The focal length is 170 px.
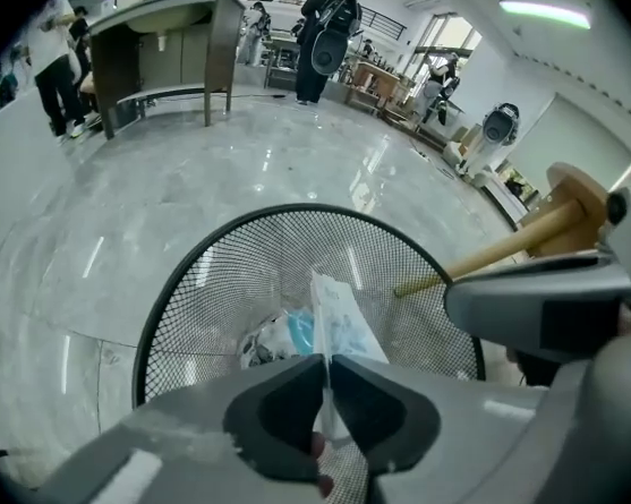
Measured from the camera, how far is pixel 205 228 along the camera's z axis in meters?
0.400

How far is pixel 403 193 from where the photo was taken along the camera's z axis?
0.823m

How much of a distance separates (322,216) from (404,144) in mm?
1888

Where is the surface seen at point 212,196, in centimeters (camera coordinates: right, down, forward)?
(-30.9, -17.1, 46.9)

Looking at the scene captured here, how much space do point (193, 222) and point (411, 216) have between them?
2.672 feet

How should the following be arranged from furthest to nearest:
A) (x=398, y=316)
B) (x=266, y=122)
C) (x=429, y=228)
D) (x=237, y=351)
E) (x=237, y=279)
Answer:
1. (x=266, y=122)
2. (x=429, y=228)
3. (x=398, y=316)
4. (x=237, y=279)
5. (x=237, y=351)

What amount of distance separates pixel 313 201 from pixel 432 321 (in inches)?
20.96

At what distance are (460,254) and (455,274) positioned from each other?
577 millimetres

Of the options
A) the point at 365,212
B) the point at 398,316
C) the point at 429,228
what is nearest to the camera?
the point at 398,316

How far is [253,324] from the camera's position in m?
0.302

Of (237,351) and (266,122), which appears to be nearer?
(237,351)

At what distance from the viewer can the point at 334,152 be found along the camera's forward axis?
877 mm

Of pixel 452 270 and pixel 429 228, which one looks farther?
pixel 429 228

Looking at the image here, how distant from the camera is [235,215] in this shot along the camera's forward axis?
44.6cm

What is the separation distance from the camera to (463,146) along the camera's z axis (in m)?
1.967

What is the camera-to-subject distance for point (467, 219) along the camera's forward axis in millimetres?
986

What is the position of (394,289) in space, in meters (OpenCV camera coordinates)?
(0.220, 0.101, 0.436)

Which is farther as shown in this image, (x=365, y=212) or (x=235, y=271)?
(x=365, y=212)

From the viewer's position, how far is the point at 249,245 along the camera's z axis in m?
0.404

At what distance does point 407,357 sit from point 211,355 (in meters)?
0.428

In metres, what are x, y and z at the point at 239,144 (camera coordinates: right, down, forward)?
(-0.348, -0.498, 0.697)

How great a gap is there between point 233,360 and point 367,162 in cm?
107.7

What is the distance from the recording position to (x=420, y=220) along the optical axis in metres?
0.711
